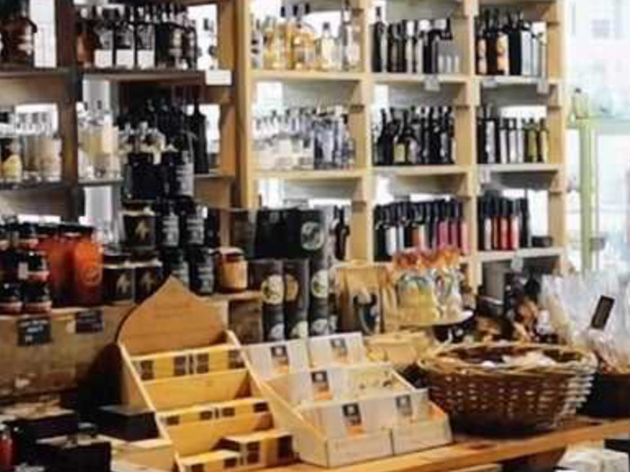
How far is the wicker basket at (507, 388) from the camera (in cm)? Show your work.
Edge pixels: (419, 368), (596, 368)
True size ≈ 36.3 cm
Size in the image = 596 - 419 = 177 px
Focal length ≈ 1480 px
Depth = focal length * true size / size in the image = 1480 * 36.3 / 177 = 303.5 cm
